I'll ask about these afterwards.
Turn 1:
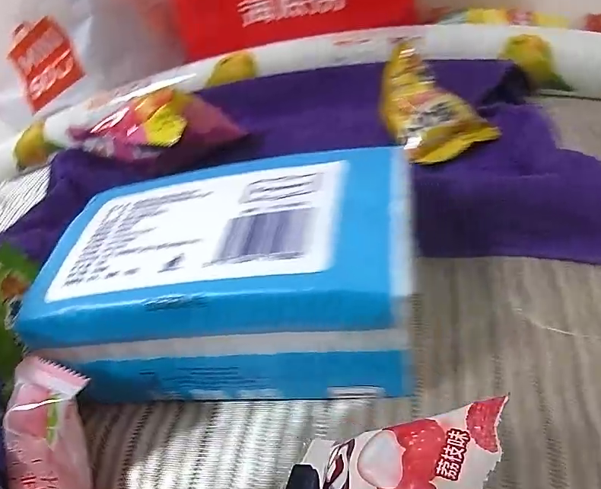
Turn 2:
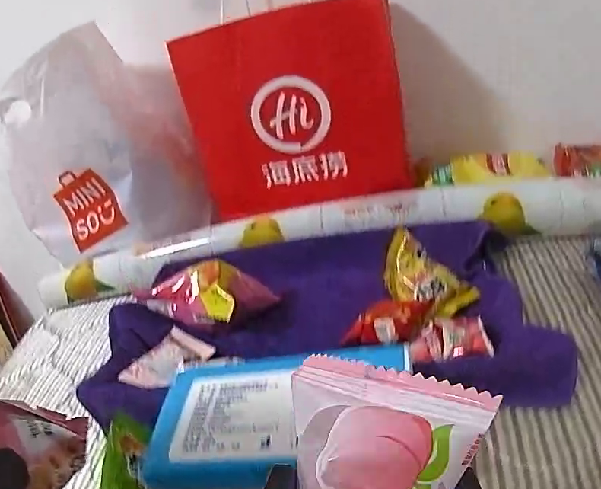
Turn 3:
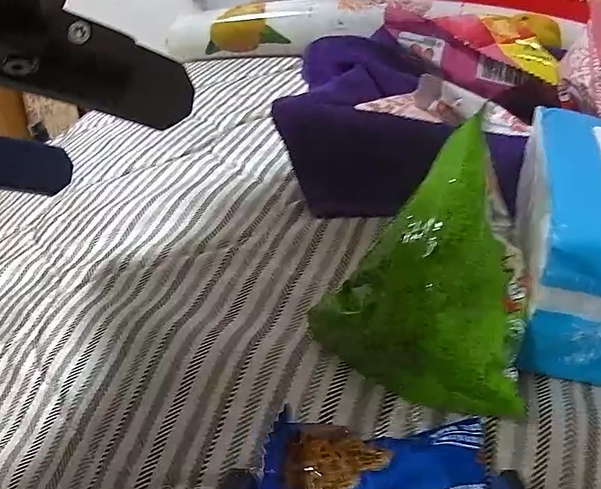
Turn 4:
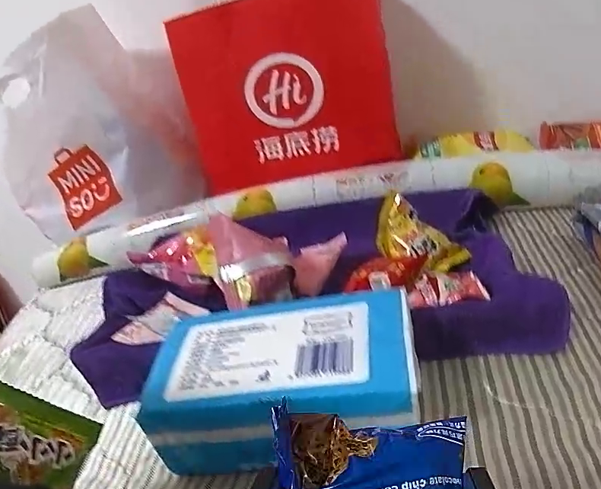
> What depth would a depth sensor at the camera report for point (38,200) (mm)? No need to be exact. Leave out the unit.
572
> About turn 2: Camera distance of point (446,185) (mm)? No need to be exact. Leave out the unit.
516
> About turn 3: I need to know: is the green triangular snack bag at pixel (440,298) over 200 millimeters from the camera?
No.
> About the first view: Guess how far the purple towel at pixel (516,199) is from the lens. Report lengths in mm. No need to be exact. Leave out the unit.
197
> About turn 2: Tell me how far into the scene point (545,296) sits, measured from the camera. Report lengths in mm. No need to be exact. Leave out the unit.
374
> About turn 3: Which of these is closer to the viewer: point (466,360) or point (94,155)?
point (466,360)
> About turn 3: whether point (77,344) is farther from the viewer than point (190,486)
Yes.
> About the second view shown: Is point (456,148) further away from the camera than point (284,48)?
Yes.
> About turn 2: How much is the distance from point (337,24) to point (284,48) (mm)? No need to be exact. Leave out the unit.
57
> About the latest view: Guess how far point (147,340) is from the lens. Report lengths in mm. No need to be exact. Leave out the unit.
353
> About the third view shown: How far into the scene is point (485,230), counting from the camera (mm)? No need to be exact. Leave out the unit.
115
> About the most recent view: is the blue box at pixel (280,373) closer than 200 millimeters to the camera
No.
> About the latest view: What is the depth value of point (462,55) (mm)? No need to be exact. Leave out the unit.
557
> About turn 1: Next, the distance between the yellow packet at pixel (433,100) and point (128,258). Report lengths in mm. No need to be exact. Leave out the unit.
204
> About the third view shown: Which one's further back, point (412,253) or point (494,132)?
point (494,132)
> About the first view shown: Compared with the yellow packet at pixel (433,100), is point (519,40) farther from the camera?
Yes.
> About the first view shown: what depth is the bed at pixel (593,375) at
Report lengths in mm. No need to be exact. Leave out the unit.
149
